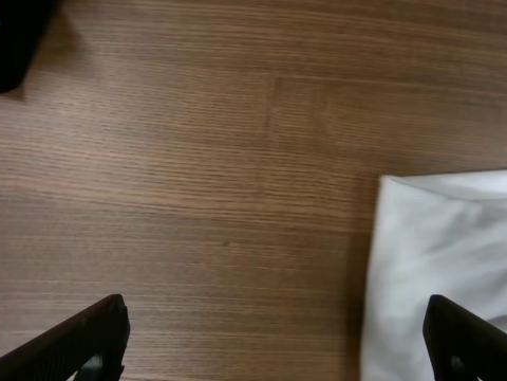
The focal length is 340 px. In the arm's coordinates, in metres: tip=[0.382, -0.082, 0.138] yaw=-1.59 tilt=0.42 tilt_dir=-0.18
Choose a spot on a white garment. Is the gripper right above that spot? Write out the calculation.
White garment: pixel (500, 264)
Going straight down, the gripper lands at: (262, 230)
Error right in the image: about 0.179 m
Error up in the image: about -0.026 m
Image right, in the arm's axes = (cos(yaw), sin(yaw)) = (cos(-1.59), sin(-1.59)) = (-0.019, -1.000)
Image up, in the arm's axes = (-sin(yaw), cos(yaw)) = (1.000, -0.019)
Move = error right * image right + error up * image up = 0.179 * (-0.019, -1.000) + (-0.026) * (1.000, -0.019) = (-0.029, -0.179) m
New position = tip + move = (0.382, -0.082) + (-0.029, -0.179) = (0.353, -0.261) m
Length of the move = sqrt((-0.029)^2 + (-0.179)^2) = 0.181 m
Lined up (within 0.02 m)? 0.181 >= 0.02, so no
